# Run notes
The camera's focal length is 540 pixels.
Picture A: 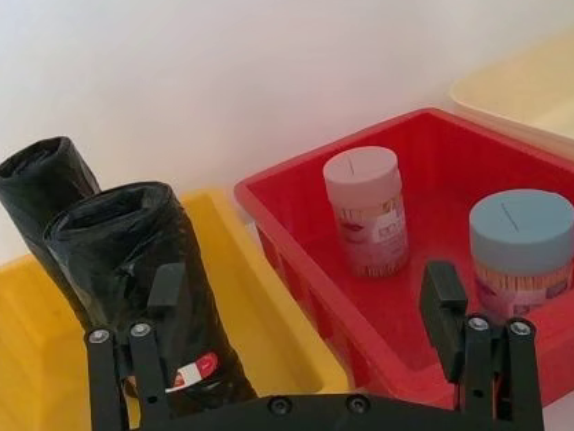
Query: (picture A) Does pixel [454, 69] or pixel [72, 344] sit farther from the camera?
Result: pixel [454, 69]
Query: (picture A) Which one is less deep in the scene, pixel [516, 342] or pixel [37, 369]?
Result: pixel [516, 342]
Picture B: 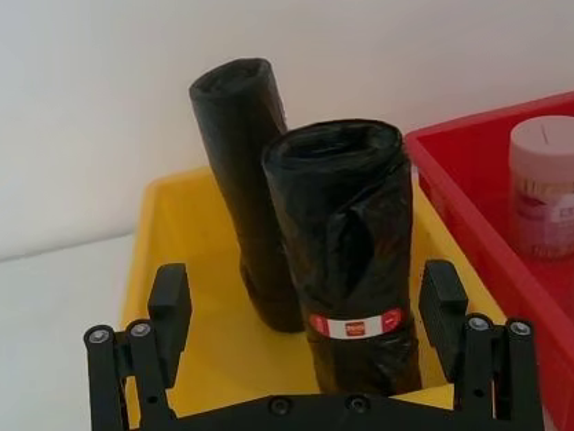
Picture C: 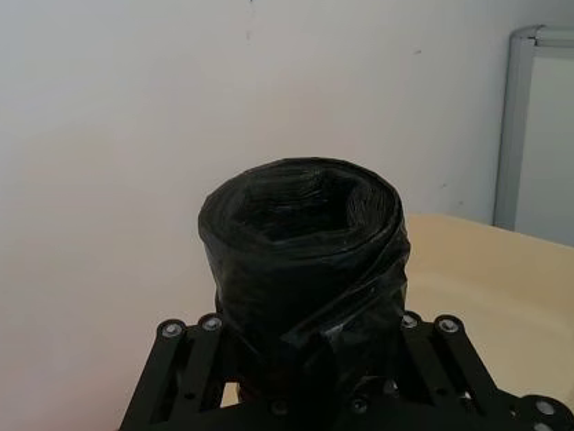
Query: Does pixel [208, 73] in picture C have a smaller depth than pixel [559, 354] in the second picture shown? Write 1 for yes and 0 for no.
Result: 0
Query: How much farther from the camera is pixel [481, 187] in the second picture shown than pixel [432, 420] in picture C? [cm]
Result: 32.7 cm
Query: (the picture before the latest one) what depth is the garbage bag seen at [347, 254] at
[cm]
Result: about 18.9 cm
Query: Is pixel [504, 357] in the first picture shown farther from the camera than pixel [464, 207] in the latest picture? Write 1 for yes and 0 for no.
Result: 0
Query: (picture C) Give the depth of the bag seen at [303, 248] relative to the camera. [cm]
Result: about 12.2 cm
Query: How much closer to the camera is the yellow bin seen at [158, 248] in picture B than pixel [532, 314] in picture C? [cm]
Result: 16.6 cm
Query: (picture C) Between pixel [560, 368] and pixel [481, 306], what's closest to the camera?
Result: pixel [560, 368]
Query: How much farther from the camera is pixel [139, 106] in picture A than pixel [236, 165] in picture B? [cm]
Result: 18.0 cm
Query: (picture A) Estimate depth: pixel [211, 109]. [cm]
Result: about 47.5 cm
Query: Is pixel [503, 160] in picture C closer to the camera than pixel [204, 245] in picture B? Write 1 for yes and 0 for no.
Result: 0
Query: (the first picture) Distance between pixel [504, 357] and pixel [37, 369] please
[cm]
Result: about 36.1 cm
